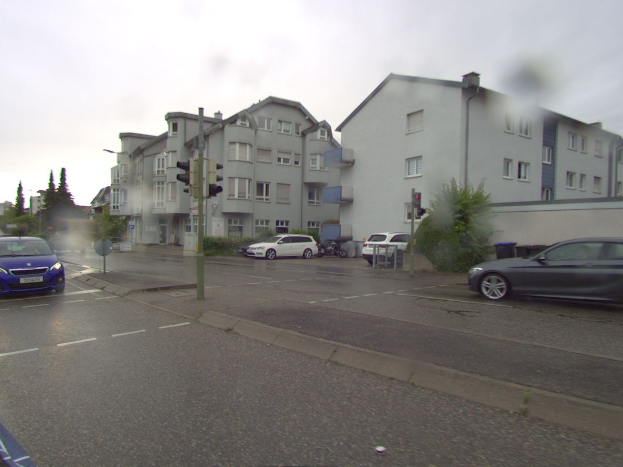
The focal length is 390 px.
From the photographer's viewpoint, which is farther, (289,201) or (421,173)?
(289,201)

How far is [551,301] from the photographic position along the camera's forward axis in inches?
321

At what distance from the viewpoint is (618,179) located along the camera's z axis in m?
32.7

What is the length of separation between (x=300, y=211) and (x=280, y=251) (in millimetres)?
12949

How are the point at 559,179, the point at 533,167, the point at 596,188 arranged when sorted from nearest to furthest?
1. the point at 533,167
2. the point at 559,179
3. the point at 596,188

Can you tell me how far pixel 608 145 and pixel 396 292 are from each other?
96.9 ft

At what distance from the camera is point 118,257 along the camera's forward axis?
88.9ft

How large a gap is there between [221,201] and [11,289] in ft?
75.8

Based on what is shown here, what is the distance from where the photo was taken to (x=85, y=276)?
46.1 ft

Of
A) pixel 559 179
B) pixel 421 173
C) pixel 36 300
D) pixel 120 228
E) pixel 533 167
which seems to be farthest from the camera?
pixel 120 228

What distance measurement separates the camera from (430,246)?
49.8 ft

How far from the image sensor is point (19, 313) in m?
7.32

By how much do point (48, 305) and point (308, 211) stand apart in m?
28.8

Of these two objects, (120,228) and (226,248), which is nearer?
(226,248)

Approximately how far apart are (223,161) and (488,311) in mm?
22753

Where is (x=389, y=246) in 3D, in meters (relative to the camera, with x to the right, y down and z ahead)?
(3.59, 0.57, 17.96)

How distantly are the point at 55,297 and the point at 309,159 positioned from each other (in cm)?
2804

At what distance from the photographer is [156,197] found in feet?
121

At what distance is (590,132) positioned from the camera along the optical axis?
28.7 metres

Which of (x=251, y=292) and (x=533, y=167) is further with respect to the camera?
(x=533, y=167)

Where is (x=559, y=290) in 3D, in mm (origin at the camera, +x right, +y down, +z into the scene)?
(5074, 1146, 8169)

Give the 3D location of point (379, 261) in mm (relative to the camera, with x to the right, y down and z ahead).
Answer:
(3038, 1233, 17640)

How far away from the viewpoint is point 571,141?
2755cm
